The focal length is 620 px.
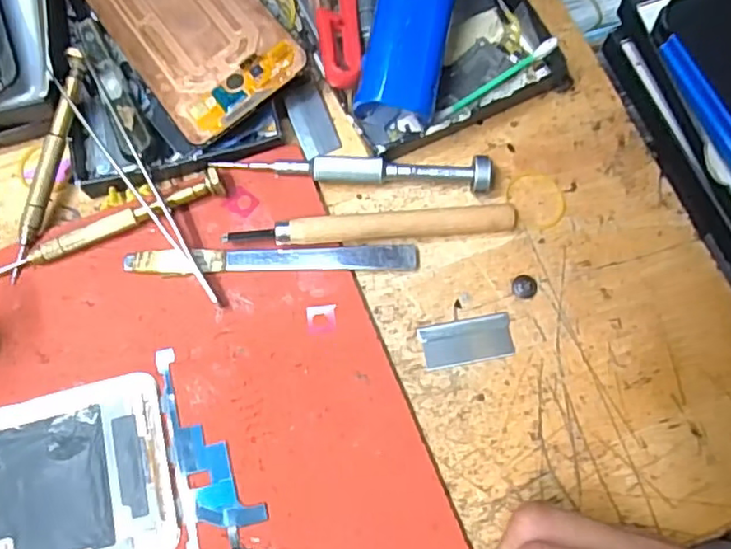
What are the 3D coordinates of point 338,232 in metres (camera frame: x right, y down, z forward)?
(-0.012, -0.018, 0.270)

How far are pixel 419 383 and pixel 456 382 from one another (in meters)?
0.016

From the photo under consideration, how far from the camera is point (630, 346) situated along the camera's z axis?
265mm

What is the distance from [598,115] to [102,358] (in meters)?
0.253

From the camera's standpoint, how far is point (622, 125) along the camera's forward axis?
0.973 feet

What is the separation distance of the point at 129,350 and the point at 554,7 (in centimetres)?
26.6

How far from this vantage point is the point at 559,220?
284 mm

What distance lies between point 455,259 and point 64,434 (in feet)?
0.594

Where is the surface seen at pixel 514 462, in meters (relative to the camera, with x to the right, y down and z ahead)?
(0.060, 0.076, 0.252)

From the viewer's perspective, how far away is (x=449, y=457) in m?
0.253

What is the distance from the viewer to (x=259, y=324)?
26.6 centimetres

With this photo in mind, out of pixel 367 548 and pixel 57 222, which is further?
pixel 57 222

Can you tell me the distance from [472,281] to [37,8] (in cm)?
23.9

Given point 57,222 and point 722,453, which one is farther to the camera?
point 57,222

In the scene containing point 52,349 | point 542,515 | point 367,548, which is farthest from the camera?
point 52,349

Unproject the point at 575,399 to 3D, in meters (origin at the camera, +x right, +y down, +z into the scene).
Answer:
(0.087, 0.052, 0.259)

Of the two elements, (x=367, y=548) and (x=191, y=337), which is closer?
(x=367, y=548)

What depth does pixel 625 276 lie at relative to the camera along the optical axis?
10.83 inches

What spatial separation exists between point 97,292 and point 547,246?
7.96 inches

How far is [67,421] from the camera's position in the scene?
0.252m

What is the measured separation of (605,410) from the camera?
0.845 feet

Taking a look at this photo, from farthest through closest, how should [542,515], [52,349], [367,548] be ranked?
1. [52,349]
2. [367,548]
3. [542,515]

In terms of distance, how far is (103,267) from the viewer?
10.79 inches
